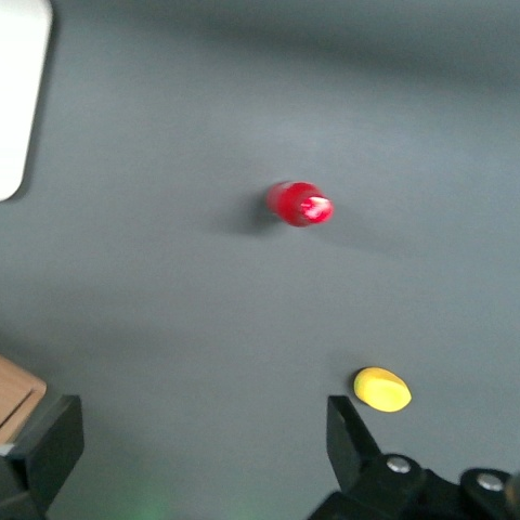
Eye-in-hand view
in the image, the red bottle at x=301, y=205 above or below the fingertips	above
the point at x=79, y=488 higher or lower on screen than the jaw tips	lower
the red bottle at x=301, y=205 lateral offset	right by 0.084m
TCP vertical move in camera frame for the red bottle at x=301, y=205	up
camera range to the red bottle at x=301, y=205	0.418m
